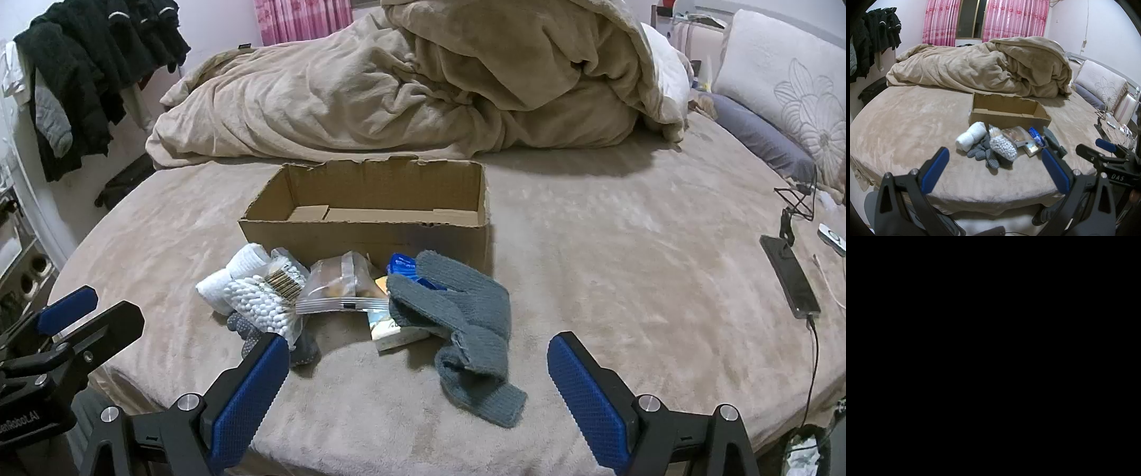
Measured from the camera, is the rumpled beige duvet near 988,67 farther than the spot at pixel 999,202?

yes

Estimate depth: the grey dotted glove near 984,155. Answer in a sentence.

Looking through the camera, the grey dotted glove near 984,155 is about 25.9 centimeters away.

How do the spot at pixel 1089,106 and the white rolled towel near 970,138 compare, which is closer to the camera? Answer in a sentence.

Comparing the spot at pixel 1089,106 and the white rolled towel near 970,138, the smaller distance from the camera belongs to the white rolled towel near 970,138.

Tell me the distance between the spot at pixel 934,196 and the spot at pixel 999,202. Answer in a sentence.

Going straight from the spot at pixel 934,196 to the spot at pixel 999,202 covers 14.6 centimeters.

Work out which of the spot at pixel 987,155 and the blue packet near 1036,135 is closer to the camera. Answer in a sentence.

Of the spot at pixel 987,155 and the blue packet near 1036,135, the shallower in depth is the spot at pixel 987,155.

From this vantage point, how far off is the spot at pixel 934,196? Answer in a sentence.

The spot at pixel 934,196 has a depth from the camera of 16.7 centimeters.

